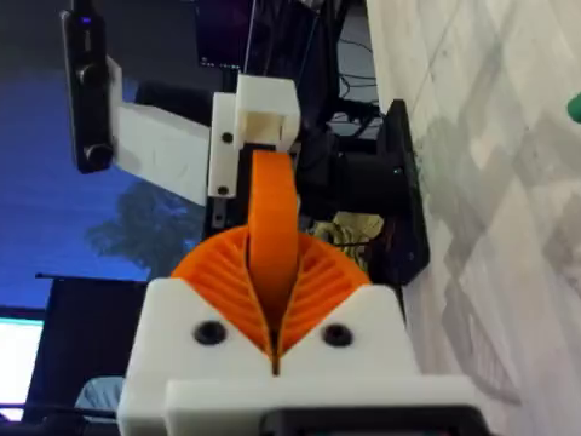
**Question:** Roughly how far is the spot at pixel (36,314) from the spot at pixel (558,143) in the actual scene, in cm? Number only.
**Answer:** 246.2

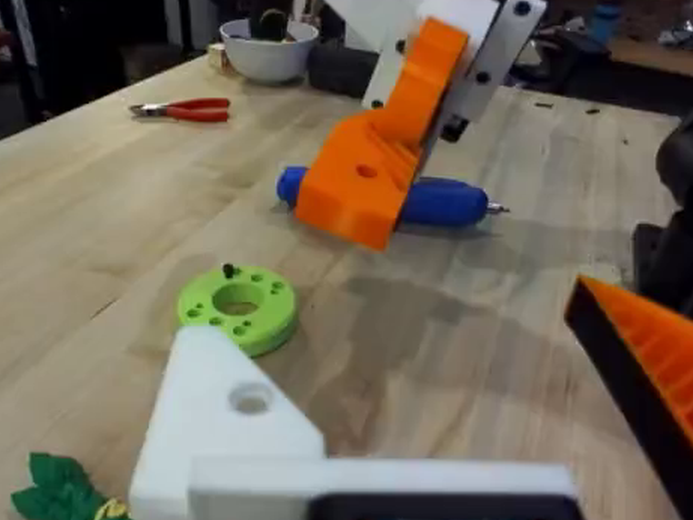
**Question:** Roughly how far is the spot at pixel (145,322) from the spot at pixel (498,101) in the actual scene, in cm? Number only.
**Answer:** 65.7

